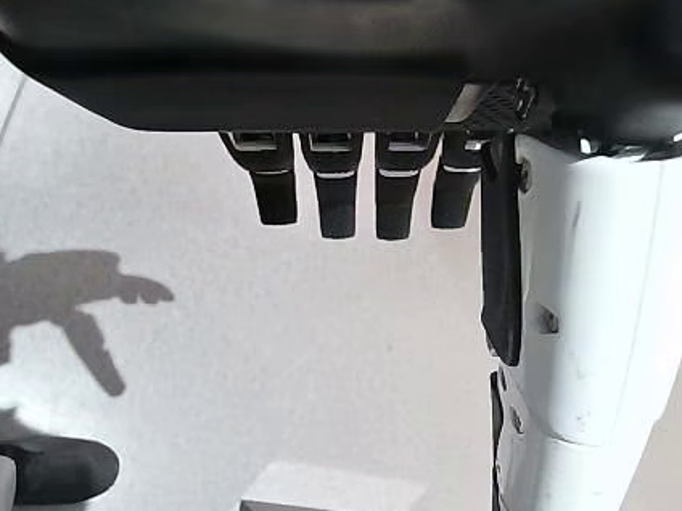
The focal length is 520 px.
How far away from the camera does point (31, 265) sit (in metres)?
0.514

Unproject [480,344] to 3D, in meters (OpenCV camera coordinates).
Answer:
(0.236, 0.152, 0.861)

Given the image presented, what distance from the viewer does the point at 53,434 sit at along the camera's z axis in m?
0.485

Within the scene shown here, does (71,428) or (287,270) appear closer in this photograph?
(71,428)

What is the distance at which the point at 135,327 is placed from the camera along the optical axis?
21.67 inches

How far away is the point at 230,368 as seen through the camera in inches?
23.44

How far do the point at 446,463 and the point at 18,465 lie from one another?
0.539 metres

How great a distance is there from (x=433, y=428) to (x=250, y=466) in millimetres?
297

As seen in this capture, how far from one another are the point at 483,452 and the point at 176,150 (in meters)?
0.628

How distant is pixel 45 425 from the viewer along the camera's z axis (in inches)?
19.01

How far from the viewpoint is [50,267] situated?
0.522 meters

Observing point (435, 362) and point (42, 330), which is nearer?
point (42, 330)

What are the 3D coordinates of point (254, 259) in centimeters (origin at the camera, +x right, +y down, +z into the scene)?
(-10.5, 0.6, 65.2)

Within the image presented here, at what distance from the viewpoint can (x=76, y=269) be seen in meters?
0.535

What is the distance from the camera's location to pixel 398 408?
0.728m

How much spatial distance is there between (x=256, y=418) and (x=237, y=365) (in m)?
0.065

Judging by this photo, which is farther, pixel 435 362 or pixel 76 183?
pixel 435 362

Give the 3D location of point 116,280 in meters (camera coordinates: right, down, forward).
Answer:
(-0.230, 0.027, 0.553)

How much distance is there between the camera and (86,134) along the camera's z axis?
1.888 feet

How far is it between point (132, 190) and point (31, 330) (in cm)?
17.6

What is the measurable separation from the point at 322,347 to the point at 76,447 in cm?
29.4
